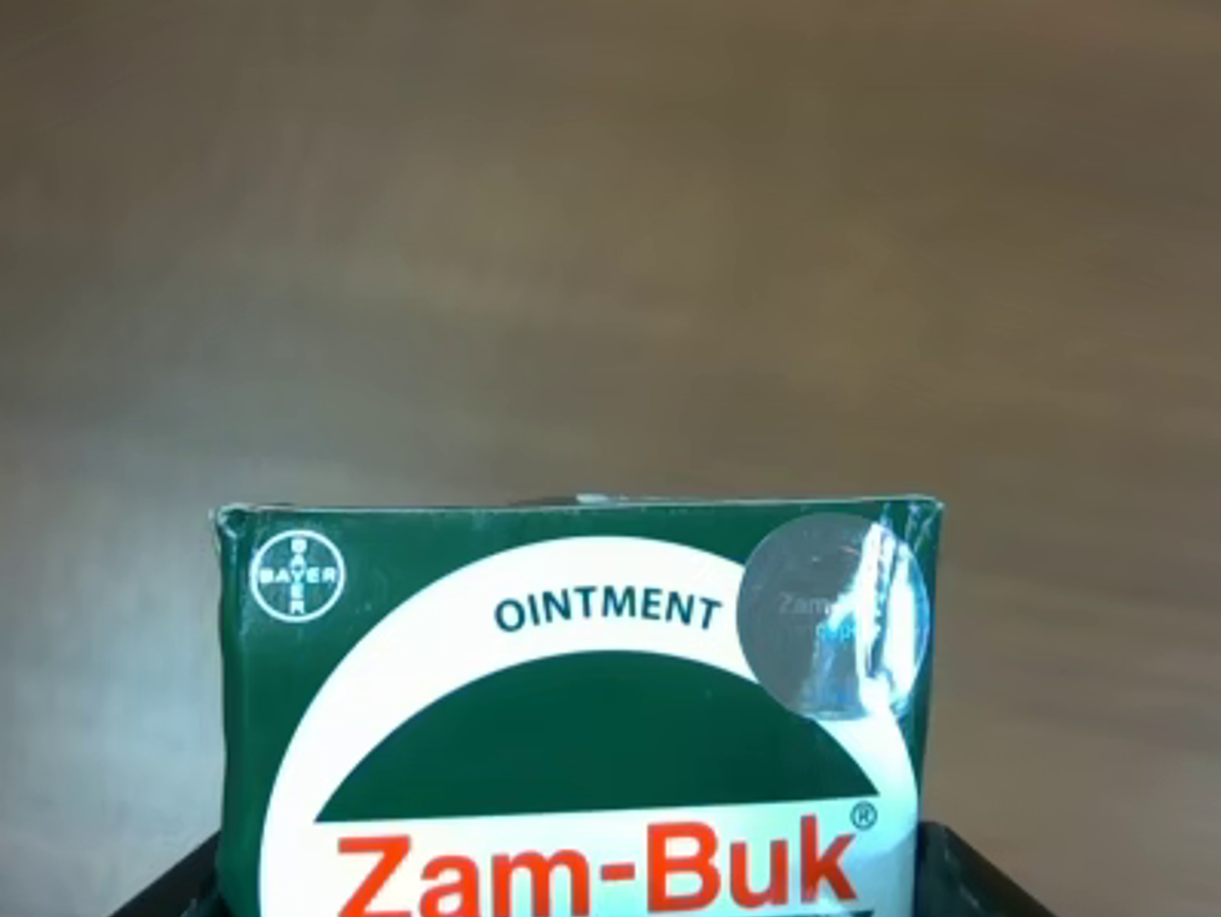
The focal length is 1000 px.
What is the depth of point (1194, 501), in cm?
30.1
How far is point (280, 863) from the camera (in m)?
0.08
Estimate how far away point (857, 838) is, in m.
0.08
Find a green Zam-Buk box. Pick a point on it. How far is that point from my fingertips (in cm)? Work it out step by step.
Where the fingertips would meet: pixel (585, 873), depth ≈ 9.5 cm
Green Zam-Buk box: pixel (575, 703), depth ≈ 8.2 cm
Ahead = object depth - fingertip depth = 8.2 - 9.5 = -1.3 cm
Right of the fingertips ≈ -0.1 cm
Down from the fingertips ≈ -1.9 cm
Total distance = √(ahead² + right² + down²) = √((-1.3)² + (-0.1)² + (-1.9)²) = 2.3 cm
